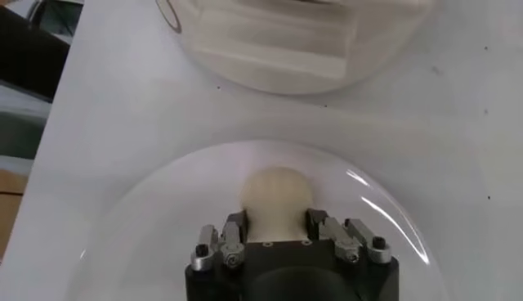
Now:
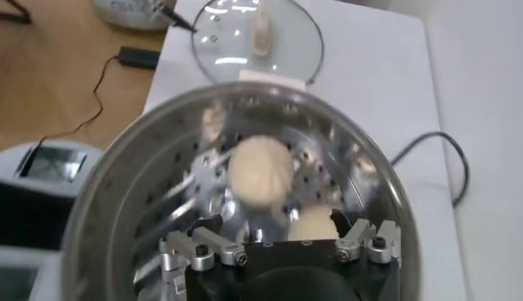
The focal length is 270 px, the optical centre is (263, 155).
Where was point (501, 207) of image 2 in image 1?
out of view
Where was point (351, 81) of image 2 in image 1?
out of view
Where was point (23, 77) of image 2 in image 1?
out of view
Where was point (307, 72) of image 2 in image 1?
out of view
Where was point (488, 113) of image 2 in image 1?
out of view
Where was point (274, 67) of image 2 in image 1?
out of view
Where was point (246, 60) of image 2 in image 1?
out of view
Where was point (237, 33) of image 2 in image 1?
out of view
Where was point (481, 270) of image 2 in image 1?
out of view
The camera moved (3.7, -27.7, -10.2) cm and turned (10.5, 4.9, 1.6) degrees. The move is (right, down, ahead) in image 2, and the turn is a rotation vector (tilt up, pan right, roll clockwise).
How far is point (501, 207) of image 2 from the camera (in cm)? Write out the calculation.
Same point in image 1: out of view, so can't triangulate
Depth by eye ~ 40.0 cm
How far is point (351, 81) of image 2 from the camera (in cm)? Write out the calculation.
Same point in image 1: out of view, so can't triangulate
Depth by eye ~ 54.6 cm
